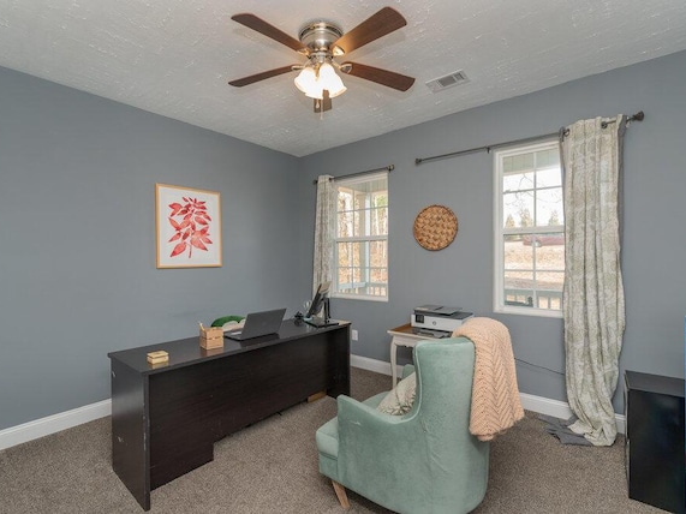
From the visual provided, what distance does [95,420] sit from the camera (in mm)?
2819

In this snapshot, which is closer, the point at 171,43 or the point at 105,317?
the point at 171,43

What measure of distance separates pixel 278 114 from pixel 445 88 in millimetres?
1555

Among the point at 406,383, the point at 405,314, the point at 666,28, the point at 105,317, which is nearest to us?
the point at 406,383

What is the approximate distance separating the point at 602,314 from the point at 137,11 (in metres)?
3.59

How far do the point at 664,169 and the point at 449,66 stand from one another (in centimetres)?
168

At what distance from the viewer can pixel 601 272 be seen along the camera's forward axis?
8.41 feet

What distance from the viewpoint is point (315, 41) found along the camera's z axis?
2.04m

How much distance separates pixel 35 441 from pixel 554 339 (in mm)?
4072

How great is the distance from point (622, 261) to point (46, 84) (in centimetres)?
458

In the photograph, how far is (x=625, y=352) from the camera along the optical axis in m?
2.58

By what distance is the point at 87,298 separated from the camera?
283cm

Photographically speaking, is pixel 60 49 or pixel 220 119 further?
pixel 220 119

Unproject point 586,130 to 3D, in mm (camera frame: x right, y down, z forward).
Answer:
(1841, -957, 2635)

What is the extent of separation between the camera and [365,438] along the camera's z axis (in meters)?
1.66

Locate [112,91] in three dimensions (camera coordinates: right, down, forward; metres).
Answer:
(-1.92, -1.37, 2.83)

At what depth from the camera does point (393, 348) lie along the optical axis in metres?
3.14

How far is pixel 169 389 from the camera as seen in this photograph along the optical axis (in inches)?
79.7

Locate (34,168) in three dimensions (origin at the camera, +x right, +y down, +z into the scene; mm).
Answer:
(-2340, -669, 2576)

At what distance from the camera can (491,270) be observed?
3169 millimetres

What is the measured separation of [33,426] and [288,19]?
3338mm

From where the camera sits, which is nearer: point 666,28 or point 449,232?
point 666,28

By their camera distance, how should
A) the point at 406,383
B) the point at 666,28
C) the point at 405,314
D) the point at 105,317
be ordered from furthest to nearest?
1. the point at 405,314
2. the point at 105,317
3. the point at 666,28
4. the point at 406,383
